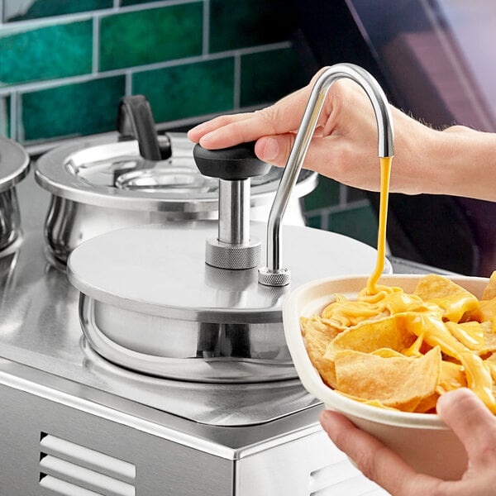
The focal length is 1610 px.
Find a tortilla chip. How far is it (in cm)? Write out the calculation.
Position in the image: (388, 377)
Endpoints: (336, 374), (438, 380)
Span in pixels = sqrt((438 - 336)^2 + (380 - 374)^2) = 102 px
Real span ≈ 6.0 cm
Distance from the camera = focal length * real span / span in pixels = 1610 * 6.0 / 102 = 94.7 cm
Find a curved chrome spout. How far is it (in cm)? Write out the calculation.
Position in the image: (300, 153)
Endpoints: (259, 280), (364, 70)
Span in pixels = sqrt((364 - 259)^2 + (280 - 70)^2) = 235 px
Real span ≈ 16.1 cm
Distance from the camera = focal length * real span / span in pixels = 1610 * 16.1 / 235 = 110.3 cm
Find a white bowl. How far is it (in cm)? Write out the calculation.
Position in the image: (375, 420)
Endpoints: (304, 284), (448, 478)
Span in pixels = sqrt((448 - 304)^2 + (478 - 284)^2) = 242 px
Real span ≈ 14.1 cm
Distance from the camera = focal length * real span / span in pixels = 1610 * 14.1 / 242 = 93.8 cm
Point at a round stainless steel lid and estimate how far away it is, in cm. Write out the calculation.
Position in the image: (202, 285)
Endpoints: (68, 273), (388, 265)
Span in pixels = sqrt((388 - 68)^2 + (273 - 265)^2) = 320 px
Real span ≈ 22.9 cm
Distance from the camera = focal length * real span / span in pixels = 1610 * 22.9 / 320 = 115.2 cm
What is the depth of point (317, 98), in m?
1.089
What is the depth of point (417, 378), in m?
0.932
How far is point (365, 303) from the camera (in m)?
1.037
